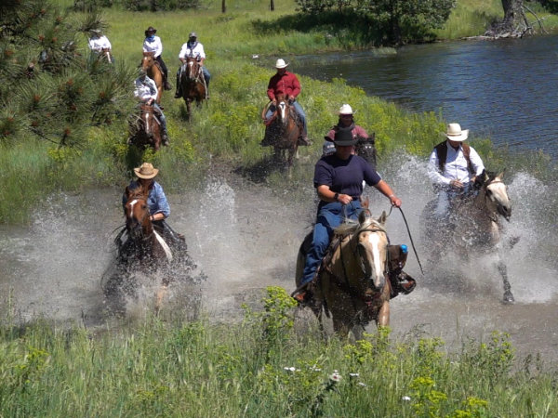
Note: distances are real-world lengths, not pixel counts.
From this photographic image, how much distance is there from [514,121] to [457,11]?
35782mm

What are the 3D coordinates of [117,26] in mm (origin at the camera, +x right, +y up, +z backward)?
(-10694, 12123, -60438)

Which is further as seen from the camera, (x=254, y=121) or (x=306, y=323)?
(x=254, y=121)

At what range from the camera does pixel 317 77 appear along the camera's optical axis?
4199 cm

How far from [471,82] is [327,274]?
29.2 m

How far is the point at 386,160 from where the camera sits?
68.0ft

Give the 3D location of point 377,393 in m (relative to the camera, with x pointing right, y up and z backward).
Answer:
(0.75, -1.40, -6.86)

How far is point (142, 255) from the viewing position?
1198cm

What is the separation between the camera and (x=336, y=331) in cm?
1015

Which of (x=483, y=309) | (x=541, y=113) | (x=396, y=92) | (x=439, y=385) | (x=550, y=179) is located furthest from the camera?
(x=396, y=92)

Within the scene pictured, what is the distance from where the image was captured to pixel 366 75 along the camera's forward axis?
43.0m

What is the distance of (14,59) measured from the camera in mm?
9396

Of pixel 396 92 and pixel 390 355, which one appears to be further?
pixel 396 92

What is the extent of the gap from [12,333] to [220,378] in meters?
3.08

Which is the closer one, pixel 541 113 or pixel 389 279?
pixel 389 279

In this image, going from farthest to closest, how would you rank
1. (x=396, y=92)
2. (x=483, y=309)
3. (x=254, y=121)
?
(x=396, y=92), (x=254, y=121), (x=483, y=309)

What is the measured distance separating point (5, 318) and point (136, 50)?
3832cm

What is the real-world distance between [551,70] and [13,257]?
96.3 feet

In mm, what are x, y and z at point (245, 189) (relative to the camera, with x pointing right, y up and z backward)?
(-769, 454, -20574)

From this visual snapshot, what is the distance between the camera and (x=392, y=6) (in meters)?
56.0

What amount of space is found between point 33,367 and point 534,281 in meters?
9.13

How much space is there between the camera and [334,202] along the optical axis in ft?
34.3

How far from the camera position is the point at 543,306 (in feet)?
42.1
